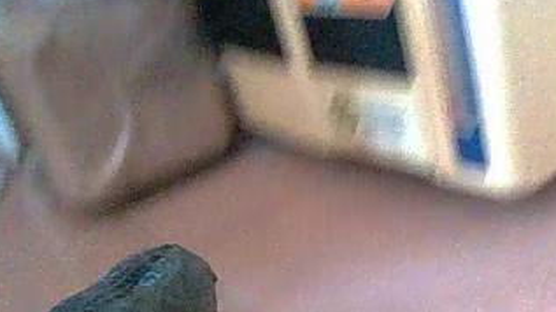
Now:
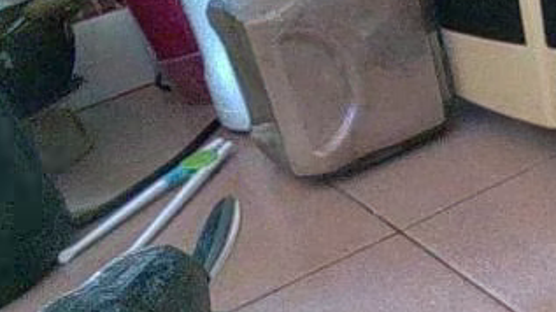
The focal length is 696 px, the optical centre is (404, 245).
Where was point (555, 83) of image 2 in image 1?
[322, 107]
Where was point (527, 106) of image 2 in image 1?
[301, 128]
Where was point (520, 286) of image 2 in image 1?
out of view
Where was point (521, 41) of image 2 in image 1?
[287, 67]
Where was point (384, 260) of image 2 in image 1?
hidden
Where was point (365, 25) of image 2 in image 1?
[128, 50]
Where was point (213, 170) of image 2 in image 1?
out of view
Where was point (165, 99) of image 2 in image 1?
out of view
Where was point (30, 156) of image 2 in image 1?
out of view
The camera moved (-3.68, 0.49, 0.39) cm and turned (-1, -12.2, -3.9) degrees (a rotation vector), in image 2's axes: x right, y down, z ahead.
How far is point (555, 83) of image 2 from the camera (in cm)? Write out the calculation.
In image 1: (322, 107)
Lens distortion: small
With the camera's turn undone = (322, 107) rotated by (1, 12.2, 3.9) degrees = (481, 94)
Shift in x = 481 - 555 = -74 px
Pixels from centre = 481 - 404 = 77 px
Depth = (focal length × move right - pixels from centre × move ahead) / shift = (696 × (-3.68) - 77 × 0.39) / (-74) = (-2561.28 - 30.03) / (-74) = -2591.31 / (-74) = 35.0 cm
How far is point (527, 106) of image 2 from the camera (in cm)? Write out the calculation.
In image 1: (301, 128)
Lens distortion: small
With the camera's turn undone = (301, 128) rotated by (1, 12.2, 3.9) degrees = (458, 115)
Shift in x = 458 - 527 = -69 px
Pixels from centre = 458 - 404 = 54 px
Depth = (focal length × move right - pixels from centre × move ahead) / shift = (696 × (-3.68) - 54 × 0.39) / (-69) = (-2561.28 - 21.06) / (-69) = -2582.34 / (-69) = 37.4 cm
